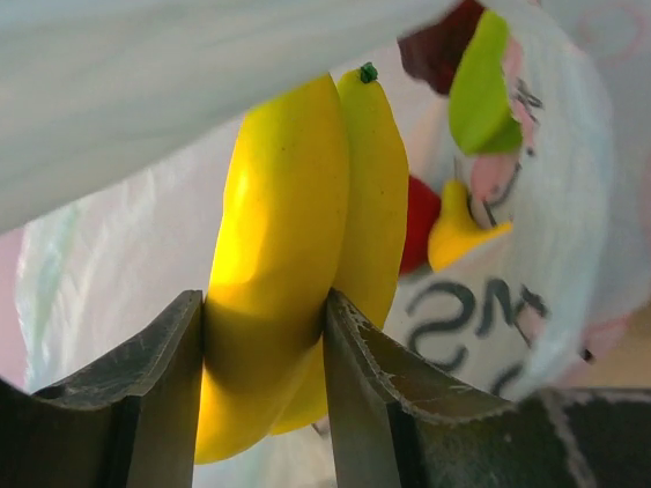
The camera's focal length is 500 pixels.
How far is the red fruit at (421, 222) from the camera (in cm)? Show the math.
True span ≈ 5.4 cm
Endpoints: (417, 268), (425, 185)
Span in the image = √((425 − 417)² + (268 − 185)²) = 83 px
Depth = focal length × true span / span in the image = 500 × 5.4 / 83 = 32.5 cm
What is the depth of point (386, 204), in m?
0.14
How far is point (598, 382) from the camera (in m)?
0.20
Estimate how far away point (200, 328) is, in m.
0.12
